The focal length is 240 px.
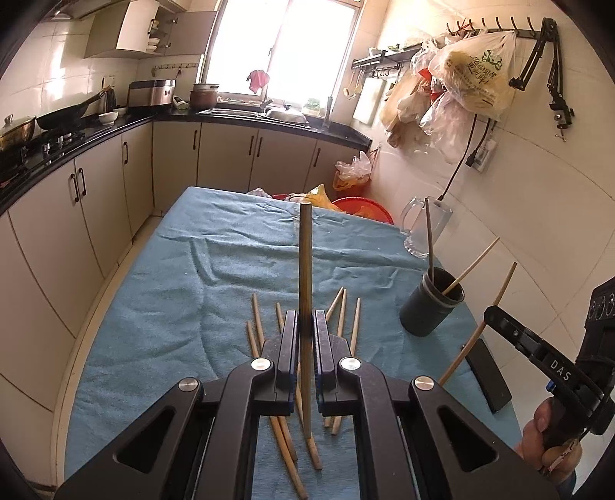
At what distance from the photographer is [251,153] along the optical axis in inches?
53.55

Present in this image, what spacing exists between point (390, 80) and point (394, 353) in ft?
4.92

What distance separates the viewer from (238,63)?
4.629 feet

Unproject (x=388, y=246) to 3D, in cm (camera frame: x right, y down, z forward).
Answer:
(21.4, -2.5, 58.2)

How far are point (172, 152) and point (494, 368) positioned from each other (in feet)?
5.95

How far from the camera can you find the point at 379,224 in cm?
66.0

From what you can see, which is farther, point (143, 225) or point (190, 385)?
point (143, 225)

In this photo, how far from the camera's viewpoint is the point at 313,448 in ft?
0.63

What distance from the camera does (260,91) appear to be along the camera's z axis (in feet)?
5.09

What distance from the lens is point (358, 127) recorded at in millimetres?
1593

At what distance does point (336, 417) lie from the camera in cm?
22.7

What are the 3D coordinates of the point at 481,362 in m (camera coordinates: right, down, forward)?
(0.342, 0.206, 0.330)

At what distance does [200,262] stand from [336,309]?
0.24m

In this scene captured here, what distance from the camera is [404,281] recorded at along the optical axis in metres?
0.48

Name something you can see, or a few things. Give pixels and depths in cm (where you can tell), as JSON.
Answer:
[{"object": "dark holder cup", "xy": [432, 304], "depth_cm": 32.3}, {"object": "worktop", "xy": [154, 308], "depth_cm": 27.4}, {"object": "upright chopstick", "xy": [306, 269]}]

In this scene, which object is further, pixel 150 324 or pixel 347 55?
pixel 347 55

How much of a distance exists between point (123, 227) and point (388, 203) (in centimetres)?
150.5
